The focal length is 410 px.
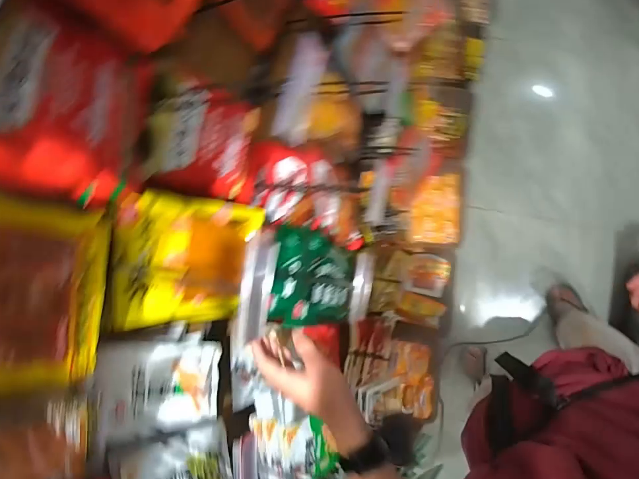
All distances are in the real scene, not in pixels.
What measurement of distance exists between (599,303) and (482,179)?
2.037 ft

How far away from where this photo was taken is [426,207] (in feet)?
4.154

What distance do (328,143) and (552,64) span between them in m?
1.032

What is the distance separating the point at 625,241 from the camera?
3.665 ft

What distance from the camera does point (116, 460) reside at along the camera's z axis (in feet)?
1.380

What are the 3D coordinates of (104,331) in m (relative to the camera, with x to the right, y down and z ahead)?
(-0.272, 0.098, 0.441)

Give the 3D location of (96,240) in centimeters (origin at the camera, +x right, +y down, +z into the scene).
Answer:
(-24.1, -0.8, 38.6)

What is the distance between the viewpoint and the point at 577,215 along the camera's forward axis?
1.237m

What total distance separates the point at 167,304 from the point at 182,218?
11.4cm

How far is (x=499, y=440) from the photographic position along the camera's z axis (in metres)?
0.461

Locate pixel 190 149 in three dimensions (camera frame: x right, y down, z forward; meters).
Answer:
(-0.194, -0.132, 0.563)

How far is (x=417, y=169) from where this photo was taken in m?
1.080

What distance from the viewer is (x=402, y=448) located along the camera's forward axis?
44.7cm

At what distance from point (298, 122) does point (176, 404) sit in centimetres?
43.0

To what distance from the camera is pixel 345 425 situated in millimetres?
430

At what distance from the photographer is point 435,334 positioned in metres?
1.226
